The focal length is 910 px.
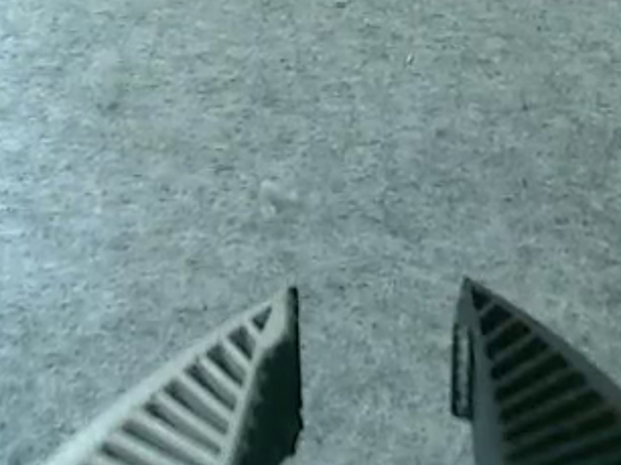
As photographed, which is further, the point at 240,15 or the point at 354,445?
the point at 240,15

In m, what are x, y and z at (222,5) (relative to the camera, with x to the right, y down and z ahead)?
(-0.039, -0.101, 0.405)

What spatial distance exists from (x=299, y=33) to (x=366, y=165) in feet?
0.279

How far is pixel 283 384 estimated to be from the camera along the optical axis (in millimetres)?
118

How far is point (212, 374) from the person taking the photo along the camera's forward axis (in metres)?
0.110

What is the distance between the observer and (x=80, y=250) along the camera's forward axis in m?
0.317

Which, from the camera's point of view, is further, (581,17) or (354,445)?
(581,17)

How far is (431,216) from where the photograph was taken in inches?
12.65

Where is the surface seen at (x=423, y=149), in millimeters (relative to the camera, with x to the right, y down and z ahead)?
(43, -32, 345)

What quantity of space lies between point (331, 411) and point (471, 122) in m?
0.141

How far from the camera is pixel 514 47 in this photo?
388mm

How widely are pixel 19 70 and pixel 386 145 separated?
154 millimetres

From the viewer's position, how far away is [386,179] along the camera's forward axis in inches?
13.10

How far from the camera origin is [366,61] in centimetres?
37.8

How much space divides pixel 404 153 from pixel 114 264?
0.112 metres

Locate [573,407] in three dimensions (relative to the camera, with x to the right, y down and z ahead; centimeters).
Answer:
(2.8, 1.8, 9.6)

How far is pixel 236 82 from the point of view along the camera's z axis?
370 mm

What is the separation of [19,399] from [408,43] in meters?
0.208

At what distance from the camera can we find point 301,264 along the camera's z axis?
0.307m

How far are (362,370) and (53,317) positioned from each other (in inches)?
3.93

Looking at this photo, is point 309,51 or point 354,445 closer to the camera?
point 354,445
